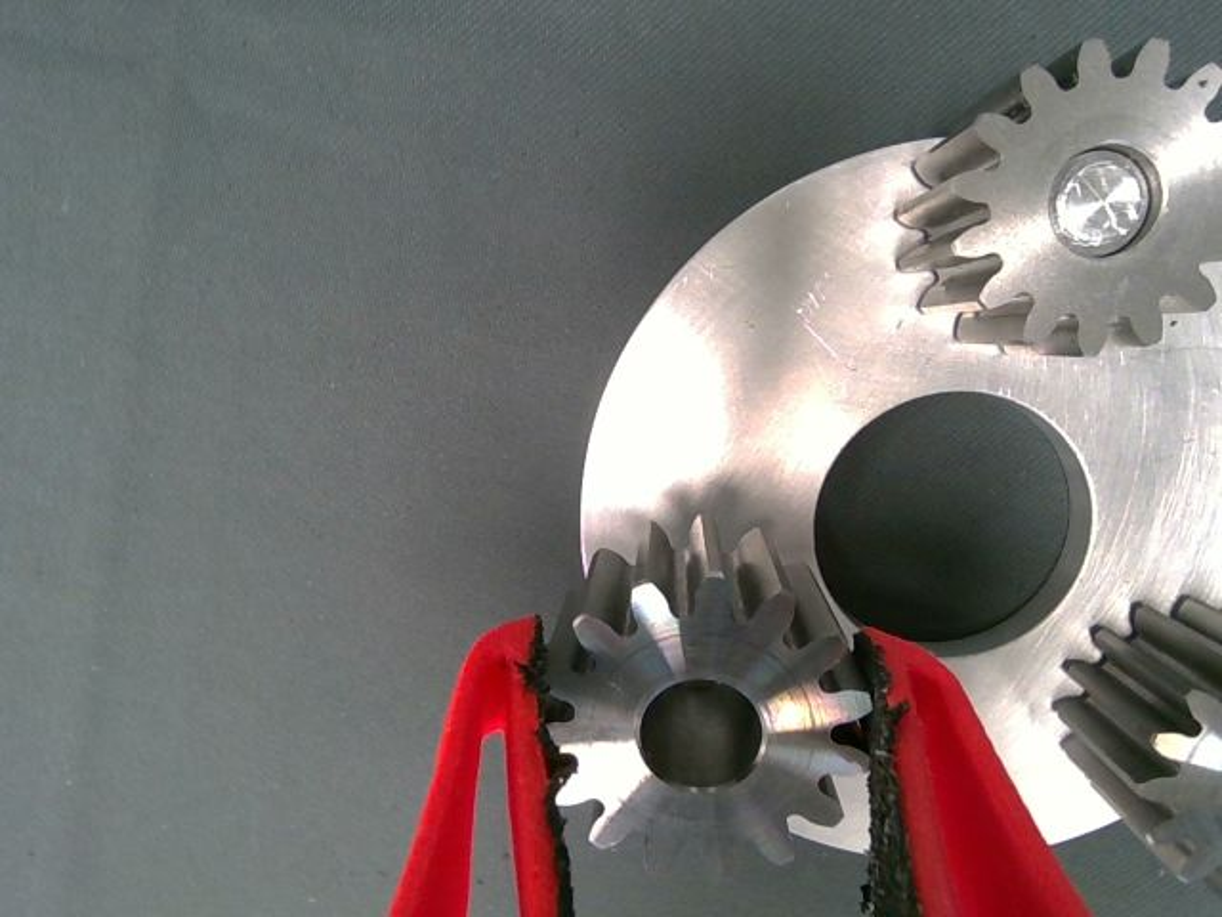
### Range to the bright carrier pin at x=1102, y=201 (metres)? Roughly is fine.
Approximately 0.10 metres.

